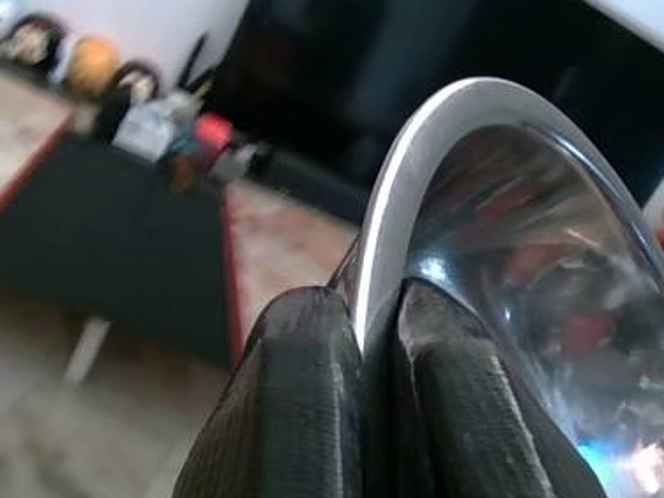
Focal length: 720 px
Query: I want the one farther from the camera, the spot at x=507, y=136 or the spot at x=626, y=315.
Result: The spot at x=626, y=315.
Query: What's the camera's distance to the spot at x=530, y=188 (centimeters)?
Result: 17.0cm.
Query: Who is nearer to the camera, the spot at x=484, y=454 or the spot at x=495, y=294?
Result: The spot at x=484, y=454.
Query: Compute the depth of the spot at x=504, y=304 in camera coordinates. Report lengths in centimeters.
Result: 18.2cm.
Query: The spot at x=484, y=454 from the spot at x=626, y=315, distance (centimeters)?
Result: 15.0cm.
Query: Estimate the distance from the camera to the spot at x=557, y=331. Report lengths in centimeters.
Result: 19.2cm.
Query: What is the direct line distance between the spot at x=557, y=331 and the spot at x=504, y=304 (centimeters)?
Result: 2.0cm.
